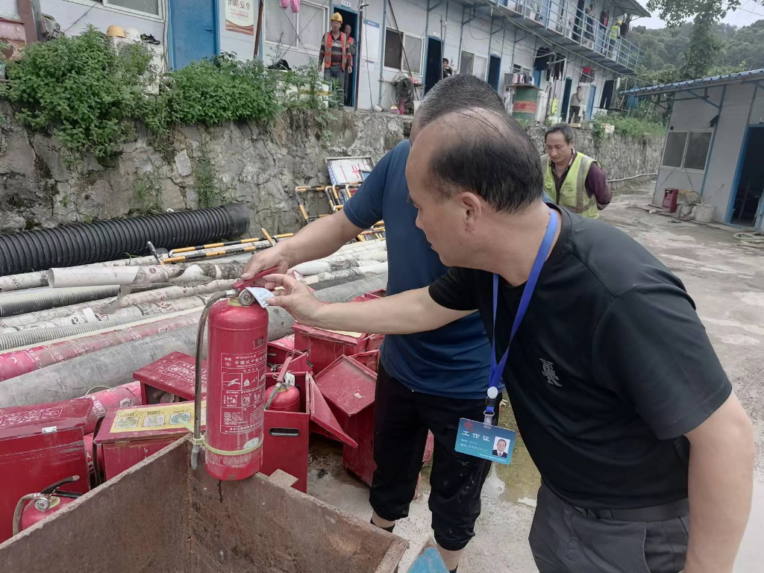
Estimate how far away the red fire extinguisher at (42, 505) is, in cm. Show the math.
Endpoints: (13, 516), (79, 478)
True span: about 28.6 cm
Span in pixels = sqrt((79 - 13)^2 + (516 - 478)^2) = 76 px
Focal length: about 490 px
Depth = focal length * true span / span in pixels = 490 * 28.6 / 76 = 184.4 cm
